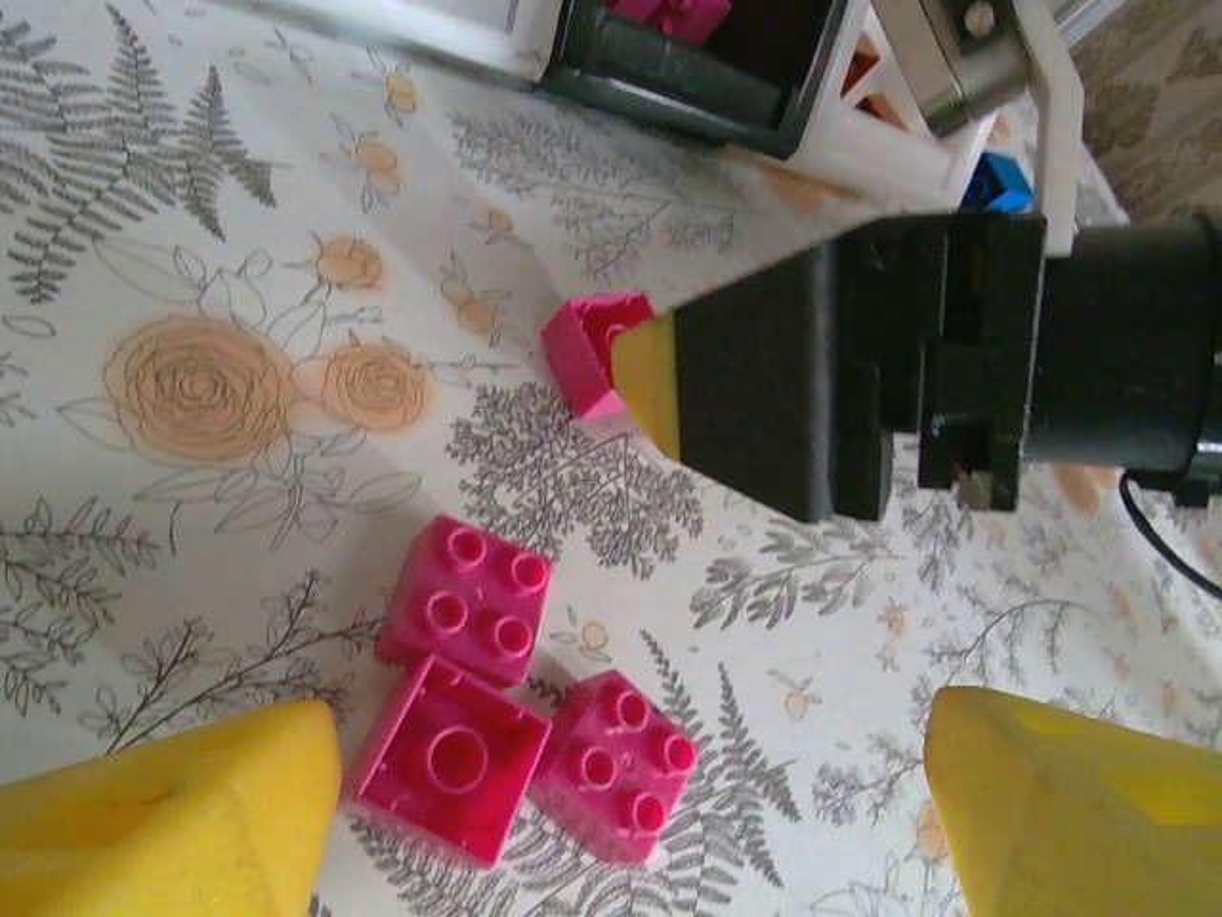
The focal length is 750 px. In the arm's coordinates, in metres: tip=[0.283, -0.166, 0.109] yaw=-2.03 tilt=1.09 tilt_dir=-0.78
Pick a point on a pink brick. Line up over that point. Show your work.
Pink brick: pixel (443, 768)
Spot straight below the gripper: (442, 795)
Error right in the image ≈ 0.000 m
Error up in the image ≈ 0.006 m
Image right, in the arm's axes = (cos(yaw), sin(yaw)) = (cos(-2.03), sin(-2.03)) = (-0.443, -0.896)
Image up, in the arm's axes = (-sin(yaw), cos(yaw)) = (0.896, -0.443)
Move = error right · image right + error up · image up = 0.000 · (-0.443, -0.896) + 0.006 · (0.896, -0.443) = (0.005, -0.003) m
New position = tip + move = (0.283, -0.166) + (0.005, -0.003) = (0.288, -0.169) m
Distance to move = √(0.005² + (-0.003)²) = 0.006 m
Lined up before moving (within 0.02 m)? 0.006 < 0.02, so yes
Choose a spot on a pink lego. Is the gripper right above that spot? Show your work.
Pink lego: pixel (617, 765)
Spot straight below the gripper: (442, 795)
Error right in the image ≈ 0.042 m
Error up in the image ≈ 0.010 m
Image right, in the arm's axes = (cos(yaw), sin(yaw)) = (cos(-2.03), sin(-2.03)) = (-0.443, -0.896)
Image up, in the arm's axes = (-sin(yaw), cos(yaw)) = (0.896, -0.443)
Move = error right · image right + error up · image up = 0.042 · (-0.443, -0.896) + 0.010 · (0.896, -0.443) = (-0.010, -0.042) m
New position = tip + move = (0.283, -0.166) + (-0.010, -0.042) = (0.273, -0.208) m
Distance to move = √((-0.010)² + (-0.042)²) = 0.043 m
Lined up (within 0.02 m)? 0.043 ≥ 0.02, so no
